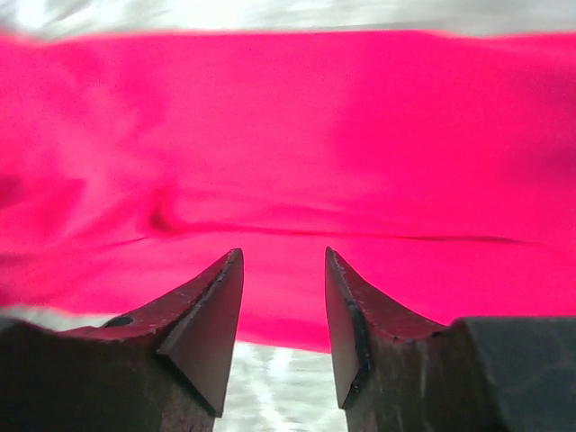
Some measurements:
find the forward offset of the crimson-pink cloth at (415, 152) from the fingertips along the gripper's pointing direction
A rough figure will do.
approx. 8 centimeters
right of the claw: the crimson-pink cloth? (yes/no)
yes
